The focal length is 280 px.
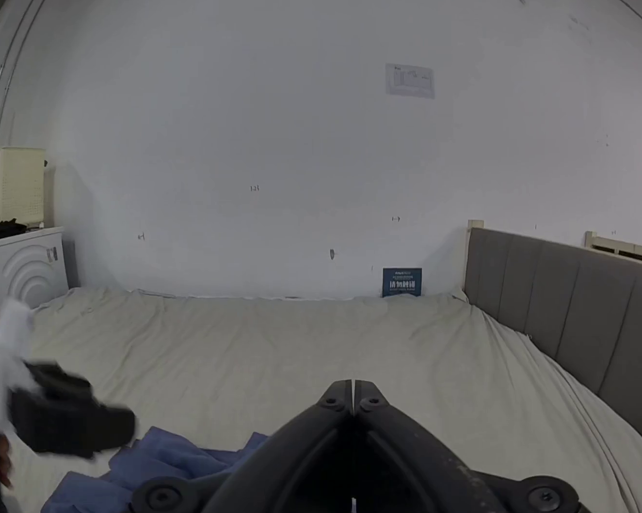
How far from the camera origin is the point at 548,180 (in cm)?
103.1

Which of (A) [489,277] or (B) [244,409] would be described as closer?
(B) [244,409]

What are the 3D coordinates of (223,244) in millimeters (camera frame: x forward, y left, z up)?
(1206, 441, 53)

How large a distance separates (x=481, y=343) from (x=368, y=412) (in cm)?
70.0

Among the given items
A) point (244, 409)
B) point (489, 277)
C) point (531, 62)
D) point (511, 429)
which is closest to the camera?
point (511, 429)

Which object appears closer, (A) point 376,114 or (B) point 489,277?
(B) point 489,277

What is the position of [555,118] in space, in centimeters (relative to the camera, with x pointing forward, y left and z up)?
(96.5, -120.5, 75.5)

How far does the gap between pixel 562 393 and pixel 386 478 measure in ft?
1.871

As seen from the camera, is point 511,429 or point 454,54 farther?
point 454,54

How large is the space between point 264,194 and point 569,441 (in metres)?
1.253

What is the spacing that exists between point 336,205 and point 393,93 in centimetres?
56.5

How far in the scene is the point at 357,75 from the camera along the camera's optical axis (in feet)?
3.414

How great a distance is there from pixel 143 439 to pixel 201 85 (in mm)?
1361

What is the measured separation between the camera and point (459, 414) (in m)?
0.400

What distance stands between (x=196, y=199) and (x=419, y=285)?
108.6 centimetres

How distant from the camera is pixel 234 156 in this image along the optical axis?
3.737 feet

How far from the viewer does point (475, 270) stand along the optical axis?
0.948m

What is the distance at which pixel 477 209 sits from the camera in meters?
1.096

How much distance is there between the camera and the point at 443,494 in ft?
0.130

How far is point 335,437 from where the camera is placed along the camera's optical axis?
7.2 centimetres

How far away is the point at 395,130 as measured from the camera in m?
1.074

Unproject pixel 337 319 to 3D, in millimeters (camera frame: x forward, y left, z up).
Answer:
(893, -53, -208)

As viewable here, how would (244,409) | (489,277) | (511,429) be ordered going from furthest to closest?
(489,277), (244,409), (511,429)
